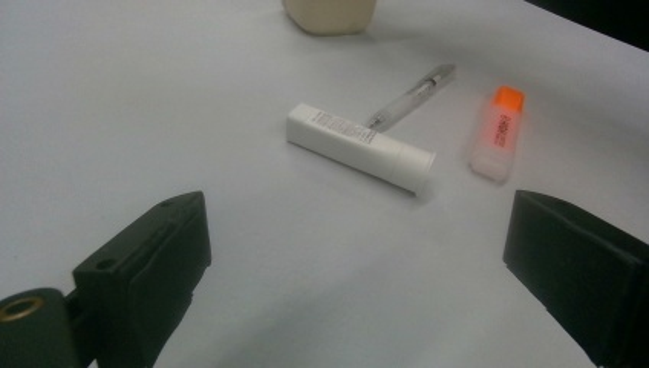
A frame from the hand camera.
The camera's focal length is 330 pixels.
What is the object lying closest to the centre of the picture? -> It is a long, narrow white box or tube with small dark printing on it.
What's the depth to the spot at pixel [313, 259] (centimeters)? Just the number. -> 15.6
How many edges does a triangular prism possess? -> Nine edges
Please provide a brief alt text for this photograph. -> Small items on a white surface before a gripper
I'm trying to figure out if the point at pixel [496, 134] or the spot at pixel [597, 92] is closer to the camera. Which? -> point at pixel [496, 134]
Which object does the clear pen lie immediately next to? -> The clear pen lies next to the long white object with printing on its side.
Tell me the distance from the viewpoint to the spot at pixel [346, 134]. I need it in centimeters. Just the number. -> 19.1
